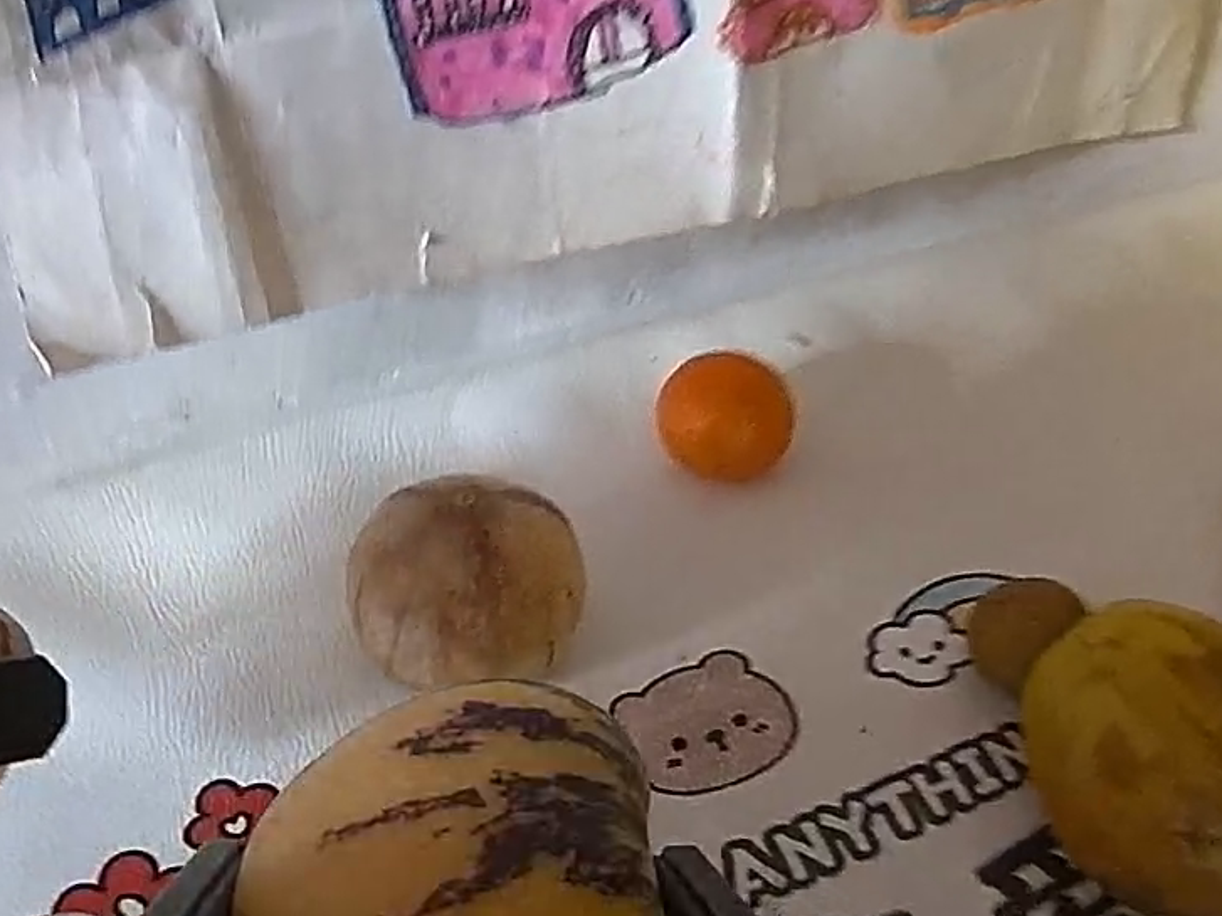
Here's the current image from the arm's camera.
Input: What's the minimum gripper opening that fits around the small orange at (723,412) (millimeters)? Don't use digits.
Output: thirty-four millimetres
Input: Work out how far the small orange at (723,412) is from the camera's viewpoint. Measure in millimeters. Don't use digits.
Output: two hundred ninety-five millimetres
